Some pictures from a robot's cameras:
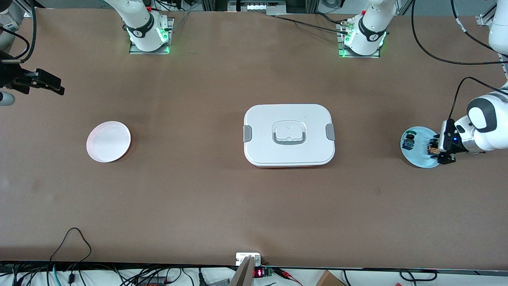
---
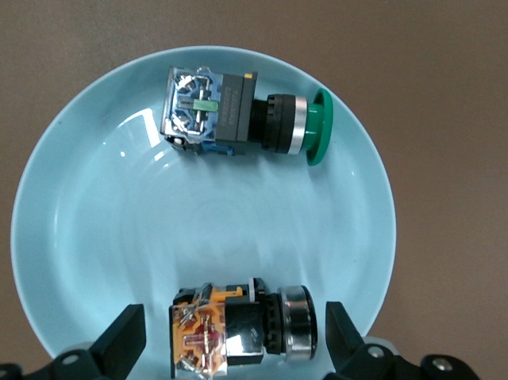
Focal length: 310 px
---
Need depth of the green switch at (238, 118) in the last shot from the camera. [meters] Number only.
0.140
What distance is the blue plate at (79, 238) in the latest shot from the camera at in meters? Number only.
0.155
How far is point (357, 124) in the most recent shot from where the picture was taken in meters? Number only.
0.157
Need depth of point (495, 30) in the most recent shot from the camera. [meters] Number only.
0.191
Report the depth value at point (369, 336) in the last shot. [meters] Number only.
0.169
